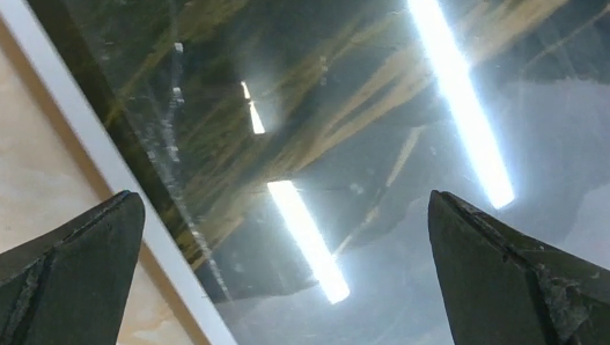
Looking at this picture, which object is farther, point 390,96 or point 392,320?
point 392,320

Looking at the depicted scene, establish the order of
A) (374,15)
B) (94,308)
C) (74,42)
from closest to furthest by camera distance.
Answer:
(94,308), (74,42), (374,15)

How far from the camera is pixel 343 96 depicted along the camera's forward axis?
26.1 centimetres

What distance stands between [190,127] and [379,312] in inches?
5.82

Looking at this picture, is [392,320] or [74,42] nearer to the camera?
[74,42]

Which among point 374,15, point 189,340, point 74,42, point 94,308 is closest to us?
point 94,308

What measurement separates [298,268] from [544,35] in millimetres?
186

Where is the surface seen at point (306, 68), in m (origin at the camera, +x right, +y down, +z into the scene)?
(0.001, -0.053, 0.255)

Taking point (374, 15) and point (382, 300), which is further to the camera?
point (382, 300)

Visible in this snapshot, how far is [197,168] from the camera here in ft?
0.839

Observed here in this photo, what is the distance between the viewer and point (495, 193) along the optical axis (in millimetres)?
290

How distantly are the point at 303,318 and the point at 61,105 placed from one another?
0.558ft

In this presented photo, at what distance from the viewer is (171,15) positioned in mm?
237

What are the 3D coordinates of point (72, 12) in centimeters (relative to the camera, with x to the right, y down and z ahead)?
(-11.1, -7.7, 22.9)

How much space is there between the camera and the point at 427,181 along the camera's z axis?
0.280 m

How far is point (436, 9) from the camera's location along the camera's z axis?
0.855 ft

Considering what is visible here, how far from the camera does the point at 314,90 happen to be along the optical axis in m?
0.258

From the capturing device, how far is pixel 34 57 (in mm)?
230

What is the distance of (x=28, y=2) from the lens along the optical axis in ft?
0.735

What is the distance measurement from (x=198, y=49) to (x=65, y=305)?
0.564 ft

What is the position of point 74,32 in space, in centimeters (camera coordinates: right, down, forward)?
(-11.1, -6.7, 23.1)

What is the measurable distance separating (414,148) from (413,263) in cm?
6.6

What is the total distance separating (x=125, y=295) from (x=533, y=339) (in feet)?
0.309
